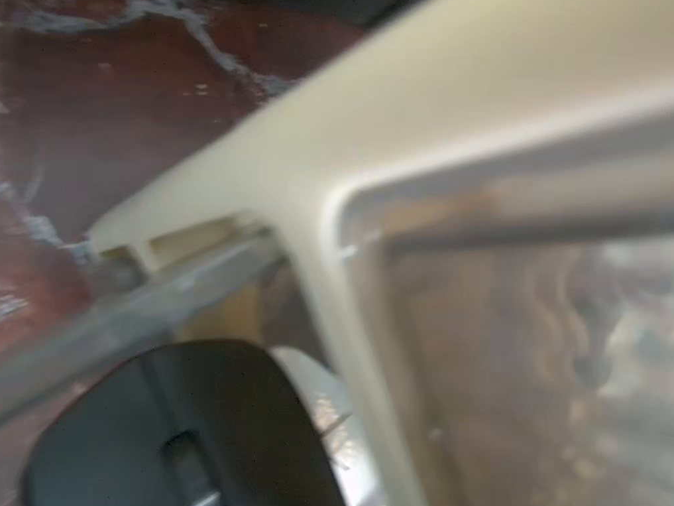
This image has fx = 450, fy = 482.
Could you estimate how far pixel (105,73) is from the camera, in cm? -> 18.6 cm
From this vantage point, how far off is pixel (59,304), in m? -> 0.172 m
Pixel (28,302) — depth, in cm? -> 16.7 cm
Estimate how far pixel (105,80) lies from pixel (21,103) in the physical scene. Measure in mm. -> 30 mm
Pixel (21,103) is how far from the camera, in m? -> 0.170 m
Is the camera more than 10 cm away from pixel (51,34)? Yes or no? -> Yes
